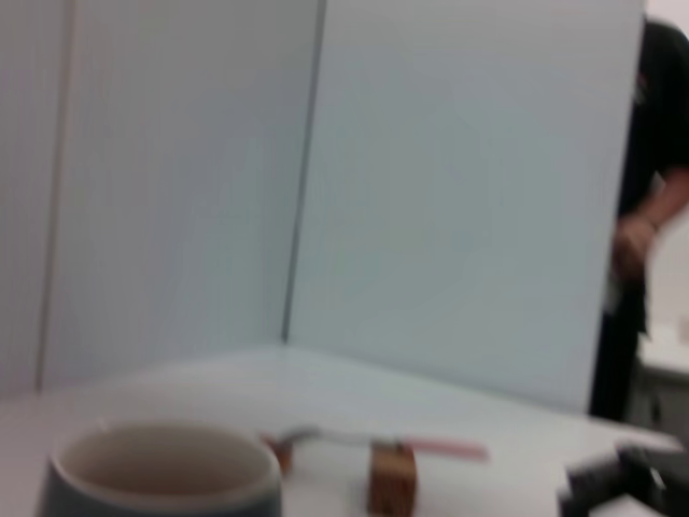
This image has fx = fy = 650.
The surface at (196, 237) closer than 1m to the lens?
Yes
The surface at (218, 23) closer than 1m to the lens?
Yes
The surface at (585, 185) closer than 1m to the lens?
Yes
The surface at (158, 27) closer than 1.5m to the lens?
Yes
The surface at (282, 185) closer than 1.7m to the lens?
Yes
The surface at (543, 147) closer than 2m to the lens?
Yes
